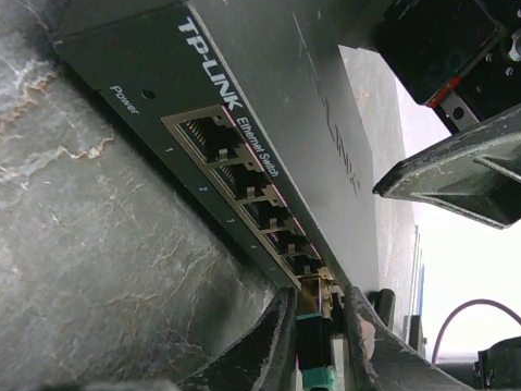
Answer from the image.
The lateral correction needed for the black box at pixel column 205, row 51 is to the left.
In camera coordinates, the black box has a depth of 7.8 centimetres.
